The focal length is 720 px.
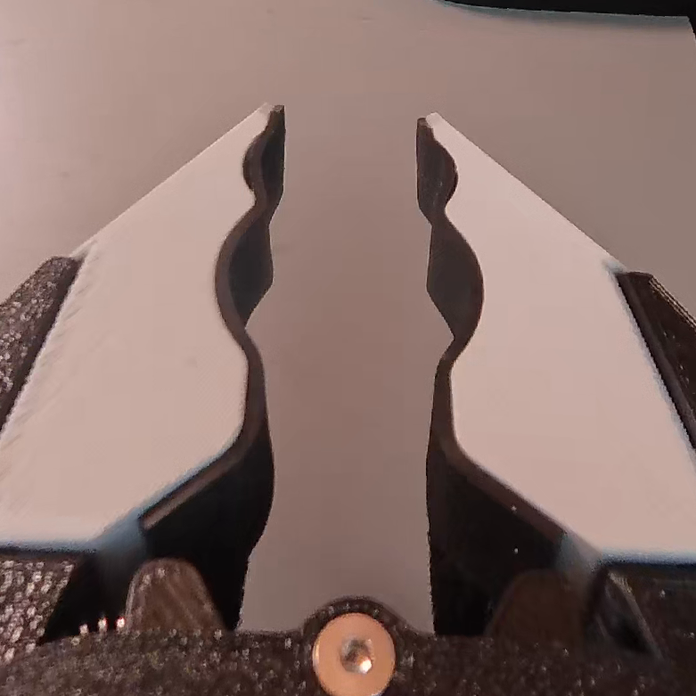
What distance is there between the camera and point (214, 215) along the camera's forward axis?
0.335ft

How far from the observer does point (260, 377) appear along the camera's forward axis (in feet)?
0.268

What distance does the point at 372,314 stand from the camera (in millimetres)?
199

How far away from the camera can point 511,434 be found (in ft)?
0.250

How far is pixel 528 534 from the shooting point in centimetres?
7.1

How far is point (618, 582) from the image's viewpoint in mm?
67

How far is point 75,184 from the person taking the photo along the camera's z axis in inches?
7.98

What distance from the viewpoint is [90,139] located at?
0.687 feet
